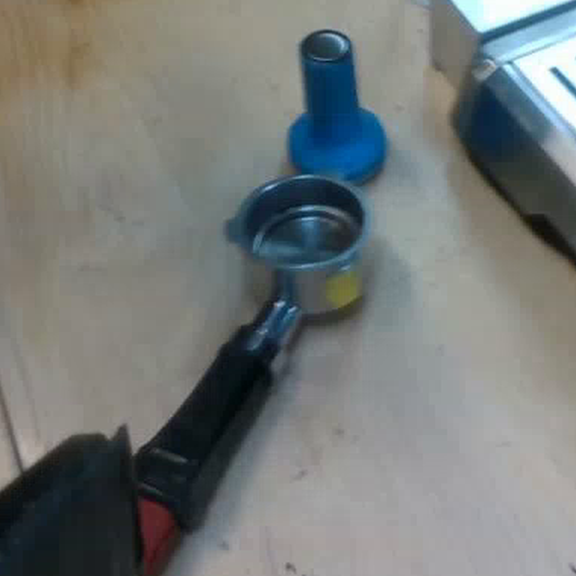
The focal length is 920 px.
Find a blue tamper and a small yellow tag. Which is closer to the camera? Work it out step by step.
Blue tamper: at (338, 138), depth ≈ 44.9 cm
Small yellow tag: at (341, 288), depth ≈ 39.3 cm
Depths: 39.3 < 44.9
Answer: small yellow tag
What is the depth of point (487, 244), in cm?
43.9
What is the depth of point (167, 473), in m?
0.336
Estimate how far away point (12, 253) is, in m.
0.440
